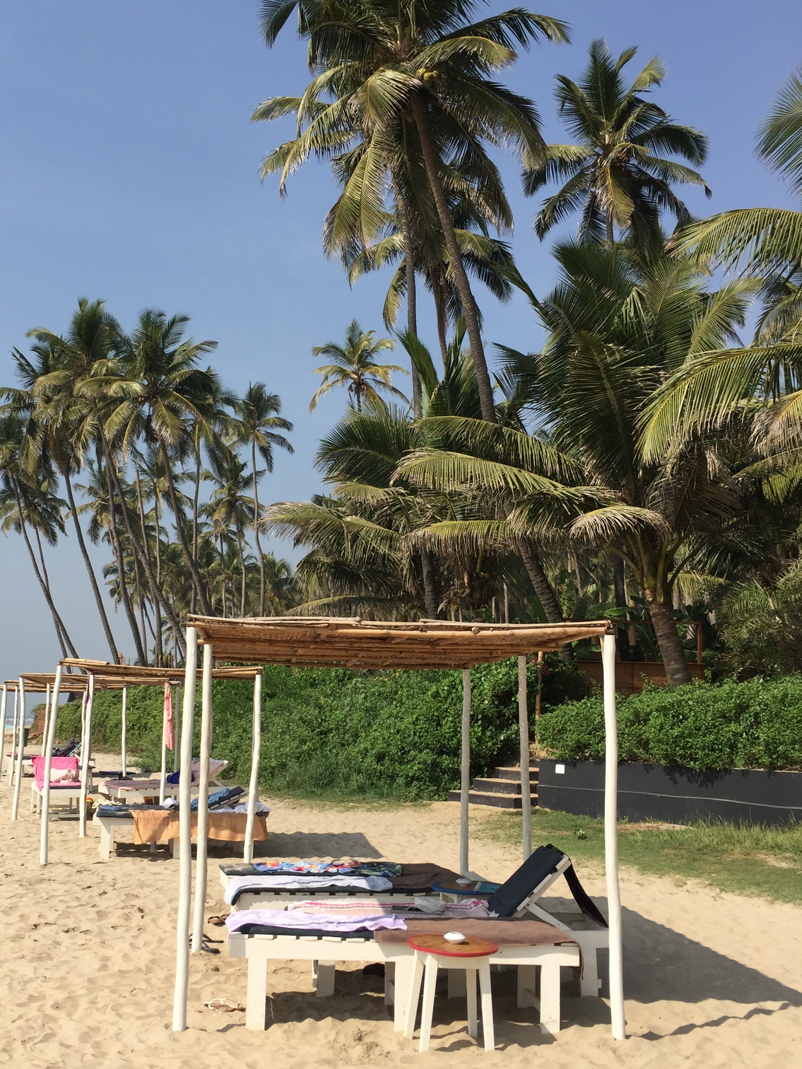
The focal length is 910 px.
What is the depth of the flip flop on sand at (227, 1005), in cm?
558.2
